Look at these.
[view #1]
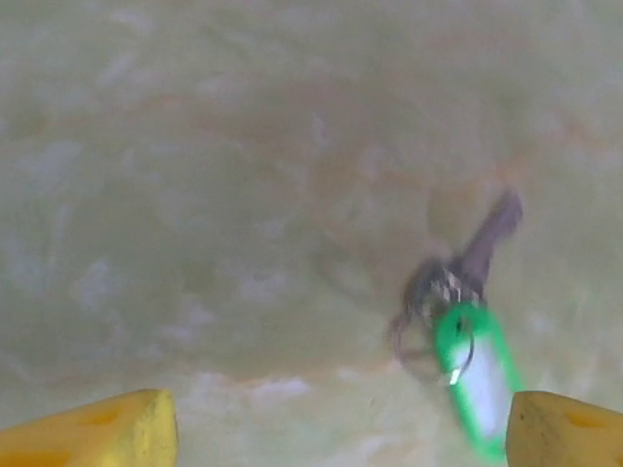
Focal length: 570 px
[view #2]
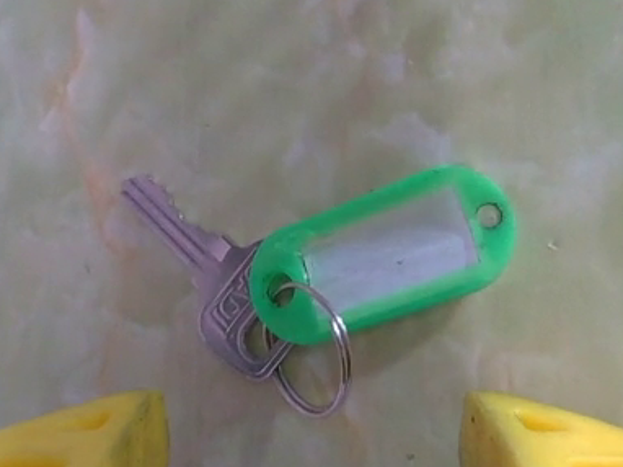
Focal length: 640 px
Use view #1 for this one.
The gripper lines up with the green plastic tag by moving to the right.
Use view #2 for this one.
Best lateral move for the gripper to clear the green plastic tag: left.
